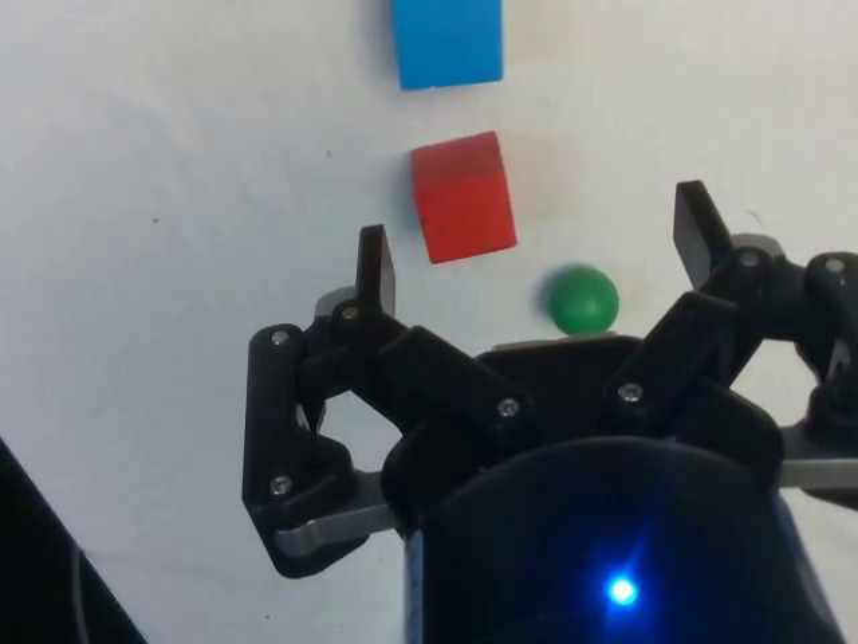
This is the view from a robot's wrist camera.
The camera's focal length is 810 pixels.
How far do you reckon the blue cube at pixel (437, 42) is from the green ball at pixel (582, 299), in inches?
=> Estimated: 7.2 in.
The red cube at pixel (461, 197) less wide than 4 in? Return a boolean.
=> True
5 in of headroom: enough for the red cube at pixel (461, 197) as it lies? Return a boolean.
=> True
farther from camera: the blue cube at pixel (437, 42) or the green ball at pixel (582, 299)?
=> The green ball is further away.
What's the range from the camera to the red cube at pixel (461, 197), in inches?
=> It's roughly 16.8 in from the lens.
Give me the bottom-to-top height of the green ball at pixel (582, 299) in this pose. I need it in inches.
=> I'd say 1.5 in.
